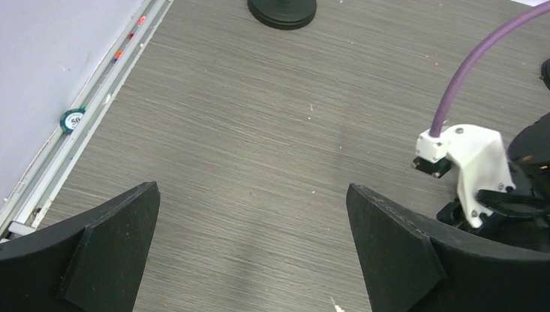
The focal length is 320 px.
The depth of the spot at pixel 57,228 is 3 inches.
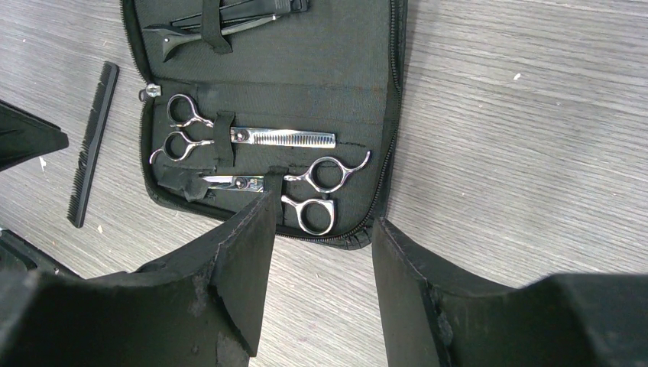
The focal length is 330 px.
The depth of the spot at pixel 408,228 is 9 inches.
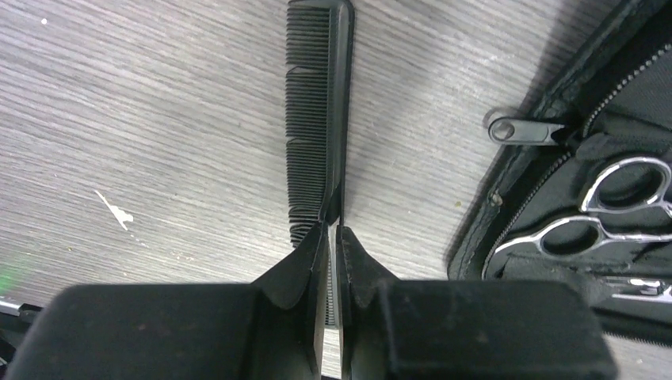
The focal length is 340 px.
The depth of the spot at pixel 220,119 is 5 inches.
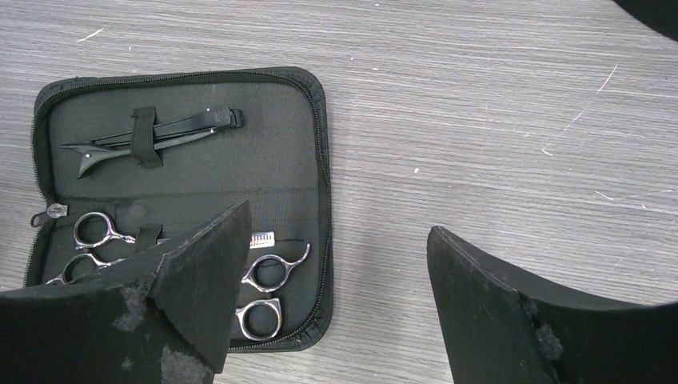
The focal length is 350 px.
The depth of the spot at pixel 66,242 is 10 inches.
